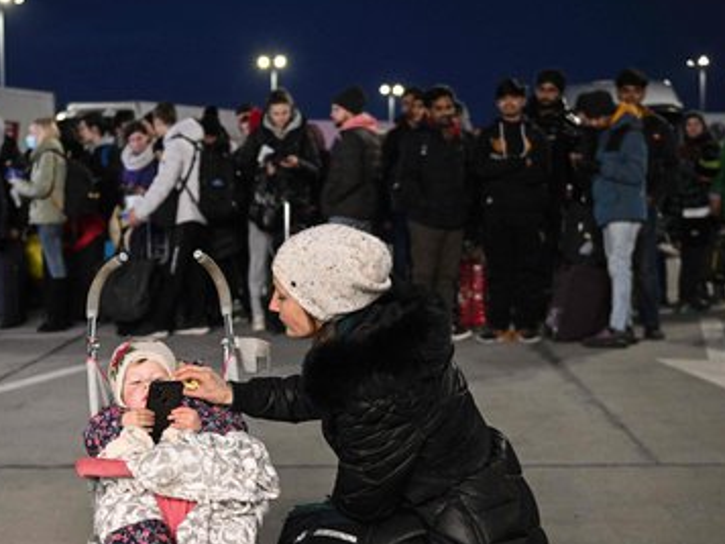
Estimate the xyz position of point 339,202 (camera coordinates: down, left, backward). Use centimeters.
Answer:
(-57, 20, -1127)

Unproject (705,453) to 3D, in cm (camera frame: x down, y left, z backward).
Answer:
(95, -180, -723)

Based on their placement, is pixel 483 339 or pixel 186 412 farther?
pixel 483 339

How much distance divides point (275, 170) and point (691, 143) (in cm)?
488

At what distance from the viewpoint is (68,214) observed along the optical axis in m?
12.5

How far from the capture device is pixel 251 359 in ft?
14.3

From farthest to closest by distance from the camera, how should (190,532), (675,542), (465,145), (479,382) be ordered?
(465,145), (479,382), (675,542), (190,532)

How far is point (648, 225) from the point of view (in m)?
11.0

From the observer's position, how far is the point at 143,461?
12.6ft

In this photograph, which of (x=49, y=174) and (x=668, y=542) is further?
(x=49, y=174)

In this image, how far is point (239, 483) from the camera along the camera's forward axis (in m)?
3.92

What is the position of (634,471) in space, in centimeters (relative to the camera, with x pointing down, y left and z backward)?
(100, -135, -683)

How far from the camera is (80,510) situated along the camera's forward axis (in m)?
6.08

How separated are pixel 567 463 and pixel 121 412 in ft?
11.1

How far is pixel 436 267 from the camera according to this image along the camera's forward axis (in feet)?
36.6

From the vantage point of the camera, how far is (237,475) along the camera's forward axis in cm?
393

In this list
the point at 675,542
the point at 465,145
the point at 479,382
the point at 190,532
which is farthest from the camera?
the point at 465,145

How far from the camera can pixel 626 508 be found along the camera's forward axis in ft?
20.2

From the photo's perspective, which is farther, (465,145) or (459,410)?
(465,145)

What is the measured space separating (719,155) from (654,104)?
9.69 metres

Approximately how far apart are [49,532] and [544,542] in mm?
2523

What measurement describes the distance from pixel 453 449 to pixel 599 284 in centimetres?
742

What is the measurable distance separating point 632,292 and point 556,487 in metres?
5.29
